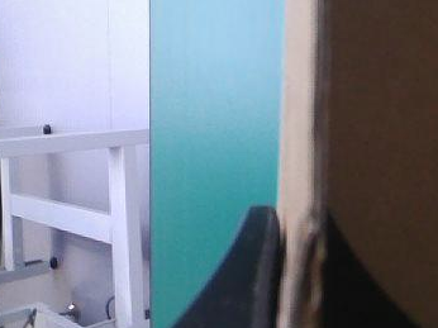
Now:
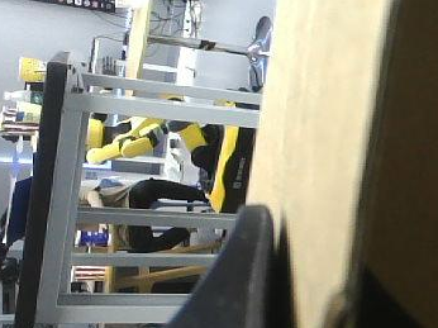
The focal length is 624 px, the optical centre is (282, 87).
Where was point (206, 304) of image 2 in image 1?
on the gripper
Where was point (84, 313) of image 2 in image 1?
out of view
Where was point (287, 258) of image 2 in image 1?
on the gripper
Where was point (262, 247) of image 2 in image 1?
on the gripper
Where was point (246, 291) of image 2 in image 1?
on the gripper
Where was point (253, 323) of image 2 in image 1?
on the gripper
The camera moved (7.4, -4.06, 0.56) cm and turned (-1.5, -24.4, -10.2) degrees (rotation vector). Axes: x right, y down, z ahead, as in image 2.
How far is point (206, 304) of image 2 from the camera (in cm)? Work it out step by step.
Match in image 1: it moves with the camera, so can't triangulate
Depth by eye ≈ 8.2 cm
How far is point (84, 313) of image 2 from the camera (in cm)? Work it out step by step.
Match in image 1: out of view, so can't triangulate
Depth by eye ≈ 188.3 cm
